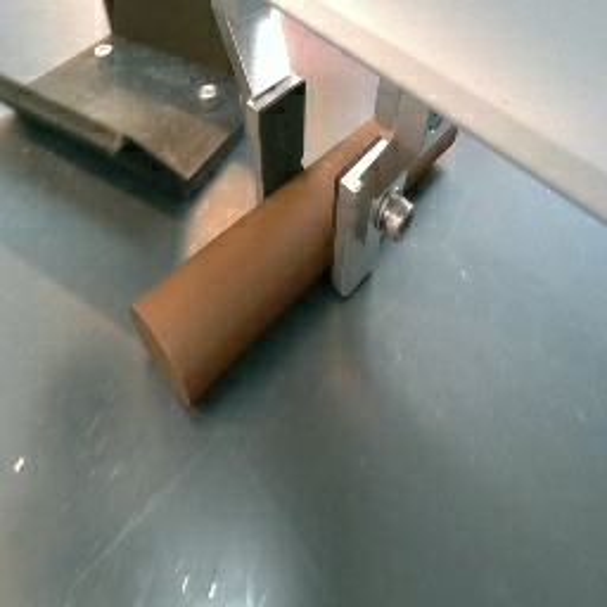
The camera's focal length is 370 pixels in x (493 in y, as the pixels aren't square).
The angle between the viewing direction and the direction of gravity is 40 degrees.
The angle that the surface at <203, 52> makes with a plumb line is 3 degrees.
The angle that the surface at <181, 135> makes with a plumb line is 89 degrees.
